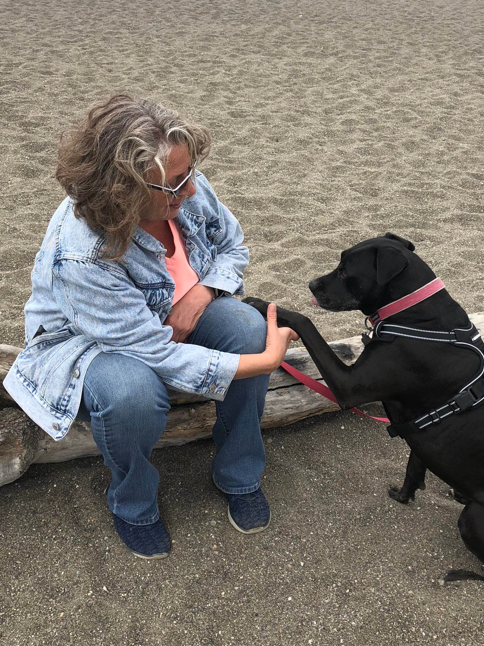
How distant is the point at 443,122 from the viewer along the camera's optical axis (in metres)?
6.71

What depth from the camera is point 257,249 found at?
4.56 metres

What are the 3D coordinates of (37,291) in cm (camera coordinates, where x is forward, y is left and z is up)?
(241, 68, 11)

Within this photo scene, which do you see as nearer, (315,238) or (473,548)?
(473,548)

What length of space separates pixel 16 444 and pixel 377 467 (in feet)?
4.72

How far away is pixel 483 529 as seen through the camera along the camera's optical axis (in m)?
2.35

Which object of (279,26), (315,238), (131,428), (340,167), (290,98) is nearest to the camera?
(131,428)

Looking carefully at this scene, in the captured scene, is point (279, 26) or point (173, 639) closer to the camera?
point (173, 639)

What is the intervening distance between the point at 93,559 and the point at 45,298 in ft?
3.08

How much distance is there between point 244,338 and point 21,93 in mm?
5533

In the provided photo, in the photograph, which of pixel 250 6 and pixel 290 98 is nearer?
pixel 290 98

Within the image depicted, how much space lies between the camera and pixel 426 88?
25.0 feet

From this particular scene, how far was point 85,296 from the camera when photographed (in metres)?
2.22

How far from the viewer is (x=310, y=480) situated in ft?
9.66

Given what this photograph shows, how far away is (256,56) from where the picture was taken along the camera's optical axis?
8.50m

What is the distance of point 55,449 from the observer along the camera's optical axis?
2831 mm

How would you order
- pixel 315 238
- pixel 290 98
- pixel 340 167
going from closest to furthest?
pixel 315 238
pixel 340 167
pixel 290 98

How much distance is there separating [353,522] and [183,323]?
100cm

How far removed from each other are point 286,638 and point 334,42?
27.8ft

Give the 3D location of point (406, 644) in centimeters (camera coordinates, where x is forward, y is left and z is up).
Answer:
(230, -52, -101)

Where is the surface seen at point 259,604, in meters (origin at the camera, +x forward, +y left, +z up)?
(2.44, -0.06, -0.93)

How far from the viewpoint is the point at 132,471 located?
7.90 feet

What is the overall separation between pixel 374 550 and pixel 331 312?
67.7 inches
